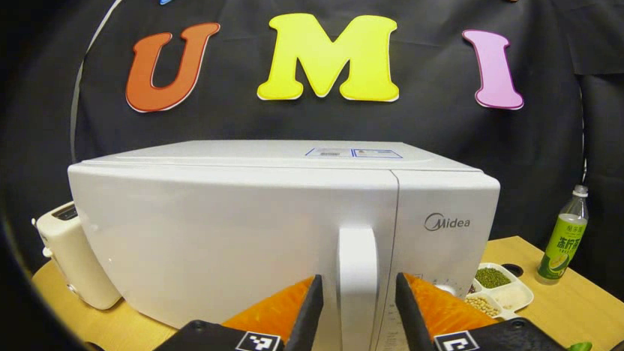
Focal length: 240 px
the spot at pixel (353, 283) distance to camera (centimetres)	11.4
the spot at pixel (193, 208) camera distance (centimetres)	14.5
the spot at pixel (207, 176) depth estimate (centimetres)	14.5
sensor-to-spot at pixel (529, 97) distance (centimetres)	44.1
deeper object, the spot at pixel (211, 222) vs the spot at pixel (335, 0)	spot at pixel (335, 0)
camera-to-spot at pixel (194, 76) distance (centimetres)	51.1
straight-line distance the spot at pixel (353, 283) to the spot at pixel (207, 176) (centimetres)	11.3
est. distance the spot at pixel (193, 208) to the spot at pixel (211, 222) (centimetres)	1.6
